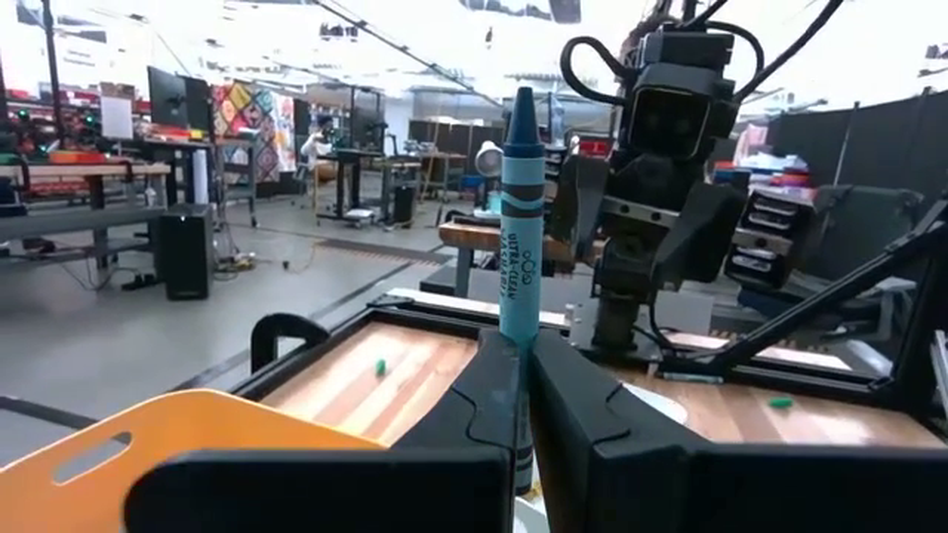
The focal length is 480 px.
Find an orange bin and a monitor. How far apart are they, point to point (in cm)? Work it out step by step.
Orange bin: at (193, 421), depth ≈ 35.2 cm
Monitor: at (166, 83), depth ≈ 370.7 cm
Gap in the image plane ≈ 271.4 cm
Depth gap = 370.7 - 35.2 = 335.5 cm
Total distance = √(gap in the image plane² + depth gap²) = √(271.4² + 335.5²) = 431.5 cm
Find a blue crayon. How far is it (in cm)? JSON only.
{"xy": [525, 153], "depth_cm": 9.3}
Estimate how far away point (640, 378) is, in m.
0.64
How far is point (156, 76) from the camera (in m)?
3.64
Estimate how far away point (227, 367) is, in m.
2.31
